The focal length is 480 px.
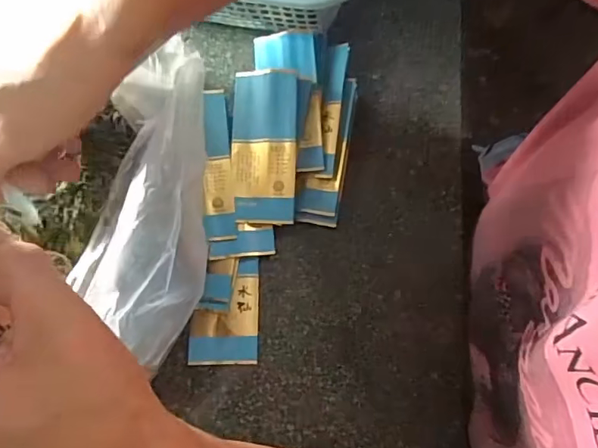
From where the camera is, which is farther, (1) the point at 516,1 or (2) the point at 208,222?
(1) the point at 516,1

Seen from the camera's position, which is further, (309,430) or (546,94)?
(546,94)

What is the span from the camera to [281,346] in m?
0.38

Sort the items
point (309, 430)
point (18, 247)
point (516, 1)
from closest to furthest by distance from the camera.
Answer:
point (18, 247)
point (309, 430)
point (516, 1)

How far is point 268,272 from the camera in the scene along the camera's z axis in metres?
0.40

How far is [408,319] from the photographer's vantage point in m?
0.39

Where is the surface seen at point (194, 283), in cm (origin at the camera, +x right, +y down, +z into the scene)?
(-6.2, 3.5, 28.9)

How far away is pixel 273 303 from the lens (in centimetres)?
39.3

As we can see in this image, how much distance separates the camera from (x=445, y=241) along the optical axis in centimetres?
40.4

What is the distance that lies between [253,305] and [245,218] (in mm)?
71

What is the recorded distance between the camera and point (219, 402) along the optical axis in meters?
0.38

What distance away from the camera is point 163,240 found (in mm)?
246

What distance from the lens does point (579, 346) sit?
222 mm

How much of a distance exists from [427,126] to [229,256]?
0.21m

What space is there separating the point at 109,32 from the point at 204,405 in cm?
27.3

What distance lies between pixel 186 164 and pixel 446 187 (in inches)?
9.46

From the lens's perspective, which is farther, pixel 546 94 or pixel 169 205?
pixel 546 94

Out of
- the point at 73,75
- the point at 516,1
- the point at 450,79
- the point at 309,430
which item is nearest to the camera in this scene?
the point at 73,75

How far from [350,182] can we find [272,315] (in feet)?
0.43

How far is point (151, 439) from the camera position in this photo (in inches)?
7.53

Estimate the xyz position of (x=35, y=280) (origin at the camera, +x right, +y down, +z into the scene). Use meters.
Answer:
(-0.094, 0.020, 0.173)

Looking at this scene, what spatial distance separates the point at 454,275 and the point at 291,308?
0.448 feet

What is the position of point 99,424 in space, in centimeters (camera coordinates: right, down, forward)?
(-7.2, 7.3, 17.5)
